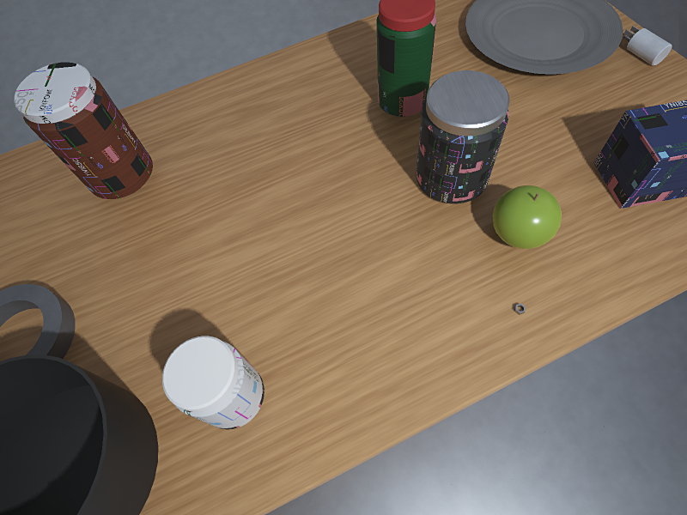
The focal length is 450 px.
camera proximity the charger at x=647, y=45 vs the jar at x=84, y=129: The jar
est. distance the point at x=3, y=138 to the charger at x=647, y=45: 2.391 metres
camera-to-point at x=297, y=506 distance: 1.200 metres
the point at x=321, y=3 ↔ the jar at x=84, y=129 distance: 2.151 metres
